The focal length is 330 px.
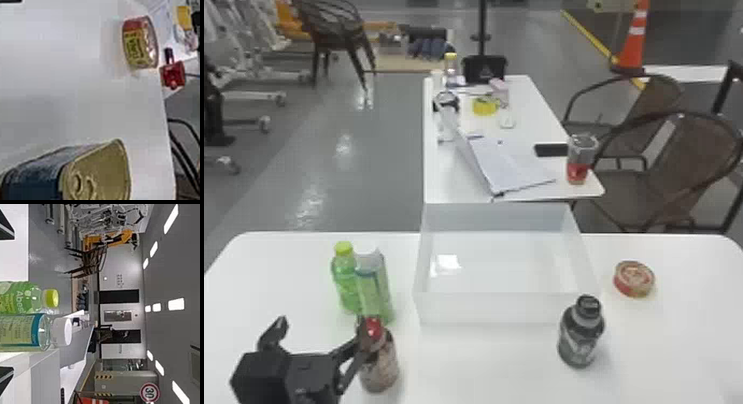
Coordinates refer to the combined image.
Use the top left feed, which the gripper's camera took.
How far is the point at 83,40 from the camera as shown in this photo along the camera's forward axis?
36.0 centimetres

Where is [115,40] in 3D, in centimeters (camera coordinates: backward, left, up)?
(-44.8, -2.2, 7.8)

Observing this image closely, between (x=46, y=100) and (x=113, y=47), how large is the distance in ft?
0.59

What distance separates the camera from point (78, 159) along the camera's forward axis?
21.3 centimetres

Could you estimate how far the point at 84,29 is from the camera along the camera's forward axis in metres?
0.37

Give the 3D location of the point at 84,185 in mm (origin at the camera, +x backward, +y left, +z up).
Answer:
(-217, 9, -55)

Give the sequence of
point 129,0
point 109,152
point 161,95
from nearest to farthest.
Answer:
point 109,152 < point 129,0 < point 161,95

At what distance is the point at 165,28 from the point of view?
1.25 metres

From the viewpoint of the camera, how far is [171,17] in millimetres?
1386

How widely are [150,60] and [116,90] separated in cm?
8.2

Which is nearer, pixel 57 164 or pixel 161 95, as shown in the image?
pixel 57 164

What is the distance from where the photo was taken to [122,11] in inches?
19.33

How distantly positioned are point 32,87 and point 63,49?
0.07m

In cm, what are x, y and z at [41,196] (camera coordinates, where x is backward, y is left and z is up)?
(-20.1, 3.2, -5.6)

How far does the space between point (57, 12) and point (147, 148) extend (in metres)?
0.27

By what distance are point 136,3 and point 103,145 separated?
374mm

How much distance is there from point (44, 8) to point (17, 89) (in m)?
0.09

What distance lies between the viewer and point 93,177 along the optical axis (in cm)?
23.0

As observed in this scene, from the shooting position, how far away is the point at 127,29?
47.0 centimetres

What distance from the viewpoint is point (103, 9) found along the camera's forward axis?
16.62 inches

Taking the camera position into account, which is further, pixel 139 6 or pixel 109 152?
pixel 139 6

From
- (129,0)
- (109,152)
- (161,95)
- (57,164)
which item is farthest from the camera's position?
(161,95)

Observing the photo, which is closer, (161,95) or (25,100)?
(25,100)
